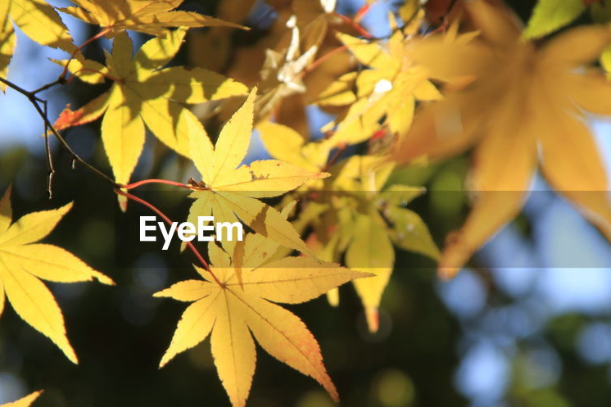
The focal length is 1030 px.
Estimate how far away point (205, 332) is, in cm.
33.5
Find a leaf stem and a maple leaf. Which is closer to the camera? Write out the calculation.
Leaf stem: pixel (156, 182), depth ≈ 35.4 cm
Maple leaf: pixel (519, 122), depth ≈ 23.1 cm
Comparison: 23.1 < 35.4
Closer to the camera: maple leaf
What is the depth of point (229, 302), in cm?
33.4
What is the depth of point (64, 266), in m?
0.357
